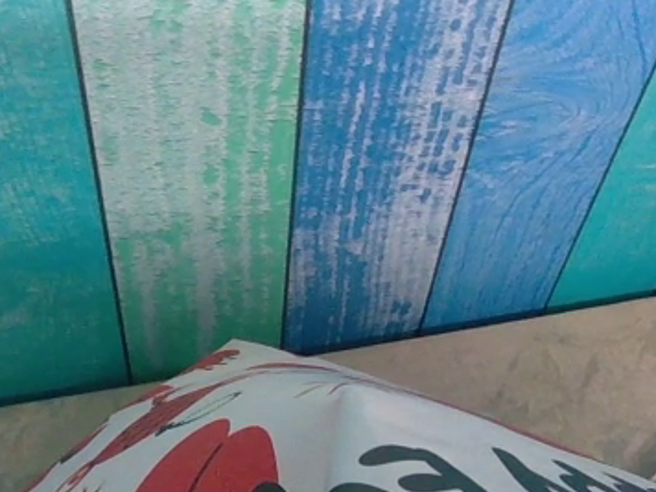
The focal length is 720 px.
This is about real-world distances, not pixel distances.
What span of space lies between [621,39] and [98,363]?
1.090 feet

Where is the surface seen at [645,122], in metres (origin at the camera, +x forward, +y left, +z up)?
(0.407, -0.178, 0.069)

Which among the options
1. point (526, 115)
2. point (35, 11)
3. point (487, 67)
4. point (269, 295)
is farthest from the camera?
point (269, 295)

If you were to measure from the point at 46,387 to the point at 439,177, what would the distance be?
25.7 centimetres

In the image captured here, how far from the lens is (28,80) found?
290mm

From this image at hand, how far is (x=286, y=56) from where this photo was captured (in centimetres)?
31.7

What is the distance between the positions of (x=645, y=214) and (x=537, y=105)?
0.141 metres

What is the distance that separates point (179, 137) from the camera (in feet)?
1.083

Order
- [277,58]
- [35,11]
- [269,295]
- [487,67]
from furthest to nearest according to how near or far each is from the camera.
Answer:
[269,295], [487,67], [277,58], [35,11]

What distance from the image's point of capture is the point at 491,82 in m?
0.358

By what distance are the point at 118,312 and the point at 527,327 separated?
259 mm

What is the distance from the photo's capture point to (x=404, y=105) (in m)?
0.353

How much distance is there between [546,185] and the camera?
421 mm

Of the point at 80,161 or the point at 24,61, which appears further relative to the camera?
the point at 80,161

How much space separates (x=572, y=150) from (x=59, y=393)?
0.329 m

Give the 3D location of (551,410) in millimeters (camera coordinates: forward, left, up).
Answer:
(429, -134, -99)

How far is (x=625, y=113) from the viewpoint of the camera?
0.398 meters

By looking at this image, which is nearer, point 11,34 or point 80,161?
point 11,34

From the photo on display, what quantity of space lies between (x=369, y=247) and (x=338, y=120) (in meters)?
0.092

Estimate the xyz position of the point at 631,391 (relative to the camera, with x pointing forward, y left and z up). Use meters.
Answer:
(0.444, -0.188, -0.090)

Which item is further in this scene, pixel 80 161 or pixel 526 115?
pixel 526 115

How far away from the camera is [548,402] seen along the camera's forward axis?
43.2 centimetres

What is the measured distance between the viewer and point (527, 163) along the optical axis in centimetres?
40.4
